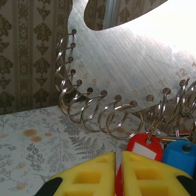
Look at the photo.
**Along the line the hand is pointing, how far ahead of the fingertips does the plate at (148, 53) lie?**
around 23 mm

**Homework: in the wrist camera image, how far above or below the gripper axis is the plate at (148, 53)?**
up: 56 mm

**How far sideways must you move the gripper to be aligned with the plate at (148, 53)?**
right: 17 mm

